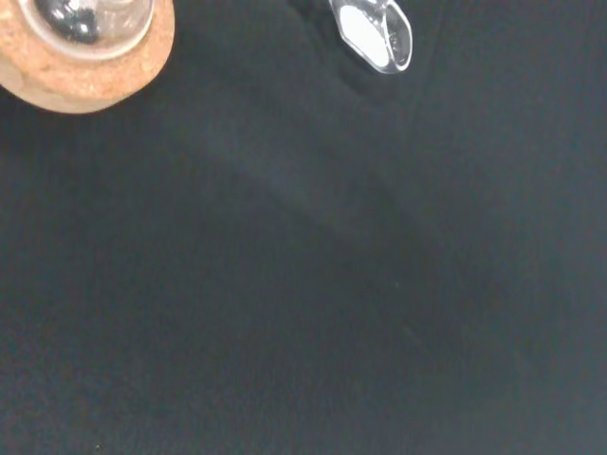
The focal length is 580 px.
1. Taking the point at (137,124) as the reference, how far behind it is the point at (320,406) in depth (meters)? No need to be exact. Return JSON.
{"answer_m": 0.07}
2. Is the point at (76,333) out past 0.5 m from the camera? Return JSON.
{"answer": false}
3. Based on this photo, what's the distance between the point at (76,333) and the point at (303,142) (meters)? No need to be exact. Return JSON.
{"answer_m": 0.16}
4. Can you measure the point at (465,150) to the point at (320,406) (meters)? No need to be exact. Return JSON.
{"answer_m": 0.22}
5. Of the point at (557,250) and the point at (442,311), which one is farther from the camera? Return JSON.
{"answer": "point at (557,250)"}
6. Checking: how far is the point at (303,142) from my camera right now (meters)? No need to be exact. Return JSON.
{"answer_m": 0.33}
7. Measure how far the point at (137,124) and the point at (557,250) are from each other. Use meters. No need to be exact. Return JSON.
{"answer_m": 0.39}
